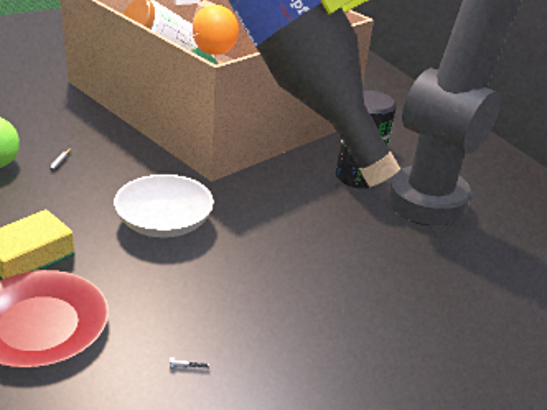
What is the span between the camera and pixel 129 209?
3.097 feet

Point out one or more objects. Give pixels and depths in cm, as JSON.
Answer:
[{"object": "sponge", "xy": [27, 246], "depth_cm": 82.2}, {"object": "bowl", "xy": [163, 205], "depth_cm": 97.3}, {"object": "bottle", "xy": [282, 4], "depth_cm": 58.8}]

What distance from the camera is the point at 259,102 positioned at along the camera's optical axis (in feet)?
3.38

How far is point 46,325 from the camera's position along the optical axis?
2.510 feet

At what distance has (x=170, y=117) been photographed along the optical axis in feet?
3.48

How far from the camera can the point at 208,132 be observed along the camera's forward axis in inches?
39.45

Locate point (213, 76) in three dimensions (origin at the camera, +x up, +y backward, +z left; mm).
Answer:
(164, -952, 78)

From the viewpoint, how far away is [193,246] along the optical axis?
909 mm

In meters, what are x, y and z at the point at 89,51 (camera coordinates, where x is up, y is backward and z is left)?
(0.245, -1.177, 0.295)

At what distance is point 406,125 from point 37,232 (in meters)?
0.48

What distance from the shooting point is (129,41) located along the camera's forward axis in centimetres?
107.7

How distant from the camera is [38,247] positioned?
0.82 meters
